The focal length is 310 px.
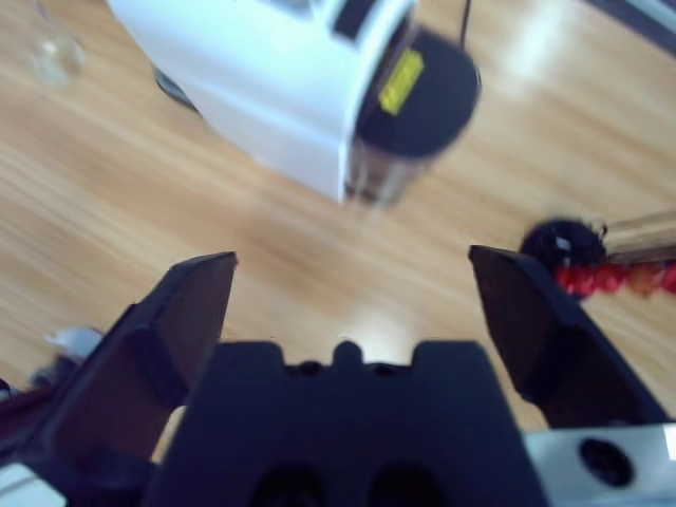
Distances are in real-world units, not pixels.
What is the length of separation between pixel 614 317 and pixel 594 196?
0.513ft

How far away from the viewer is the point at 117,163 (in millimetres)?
378

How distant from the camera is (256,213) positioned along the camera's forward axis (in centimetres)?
38.2

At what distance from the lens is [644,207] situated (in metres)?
0.405

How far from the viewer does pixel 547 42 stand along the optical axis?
0.413 metres

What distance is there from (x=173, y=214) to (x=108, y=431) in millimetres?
363

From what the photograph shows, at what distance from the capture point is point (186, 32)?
0.661 ft

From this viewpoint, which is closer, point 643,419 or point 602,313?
point 643,419

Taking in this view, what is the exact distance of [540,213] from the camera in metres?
0.398

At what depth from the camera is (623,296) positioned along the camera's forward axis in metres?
0.397

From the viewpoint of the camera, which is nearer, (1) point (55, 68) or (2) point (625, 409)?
(2) point (625, 409)

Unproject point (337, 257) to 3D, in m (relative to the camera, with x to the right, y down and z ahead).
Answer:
(-0.011, -0.013, 0.384)

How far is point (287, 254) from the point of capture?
0.381m

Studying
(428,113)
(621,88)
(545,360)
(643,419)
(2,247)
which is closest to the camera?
(643,419)

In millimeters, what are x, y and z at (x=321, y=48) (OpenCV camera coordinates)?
(-14, -126, 179)

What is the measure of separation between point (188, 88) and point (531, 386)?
1.092ft

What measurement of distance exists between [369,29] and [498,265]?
0.153 meters

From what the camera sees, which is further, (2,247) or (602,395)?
(2,247)

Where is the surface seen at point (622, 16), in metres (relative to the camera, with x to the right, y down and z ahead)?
(1.143, -1.044, 1.222)

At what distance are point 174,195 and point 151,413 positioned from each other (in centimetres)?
36.0

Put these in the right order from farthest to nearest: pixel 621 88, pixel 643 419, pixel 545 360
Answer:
pixel 621 88 → pixel 545 360 → pixel 643 419

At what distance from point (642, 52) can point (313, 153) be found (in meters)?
0.512

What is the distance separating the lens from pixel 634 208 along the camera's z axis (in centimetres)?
40.4
